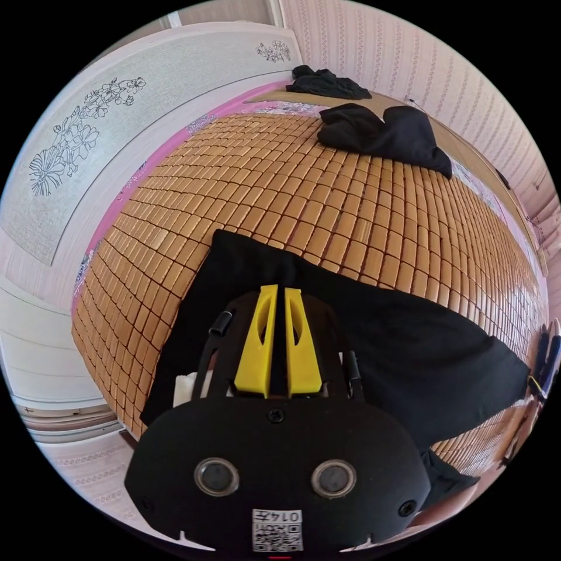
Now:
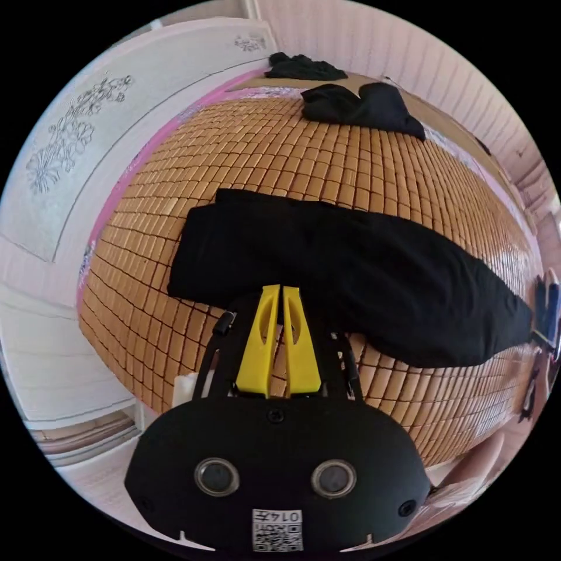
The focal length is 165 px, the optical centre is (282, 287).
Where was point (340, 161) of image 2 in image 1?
[354, 206]
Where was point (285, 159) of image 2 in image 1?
[289, 198]
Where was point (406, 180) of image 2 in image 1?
[429, 233]
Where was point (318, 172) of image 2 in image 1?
[326, 219]
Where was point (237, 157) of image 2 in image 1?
[236, 188]
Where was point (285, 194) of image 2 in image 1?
[281, 248]
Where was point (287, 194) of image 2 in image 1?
[283, 249]
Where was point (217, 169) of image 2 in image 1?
[212, 201]
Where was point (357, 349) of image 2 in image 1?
hidden
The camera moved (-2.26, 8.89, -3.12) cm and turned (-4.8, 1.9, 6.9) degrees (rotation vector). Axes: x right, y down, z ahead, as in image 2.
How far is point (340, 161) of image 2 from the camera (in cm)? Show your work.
Same point in image 1: (354, 206)
Lens distortion: too large to triangulate
Depth by eye ≈ 28.0 cm
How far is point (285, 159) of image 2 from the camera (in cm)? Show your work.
Same point in image 1: (289, 198)
Lens distortion: too large to triangulate
Depth by eye ≈ 28.6 cm
